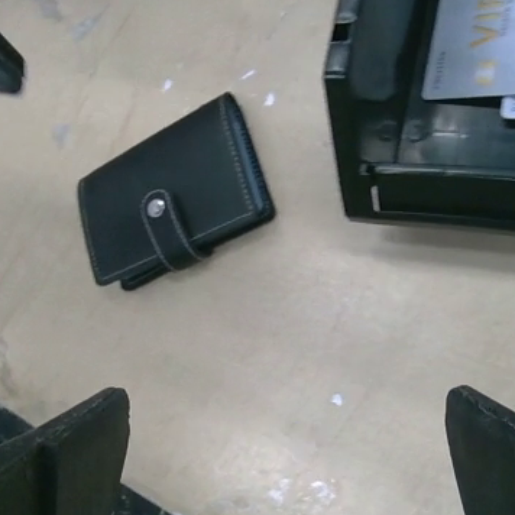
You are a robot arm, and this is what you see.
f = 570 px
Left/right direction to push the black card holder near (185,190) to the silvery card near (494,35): right.
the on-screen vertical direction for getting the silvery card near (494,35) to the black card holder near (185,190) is down
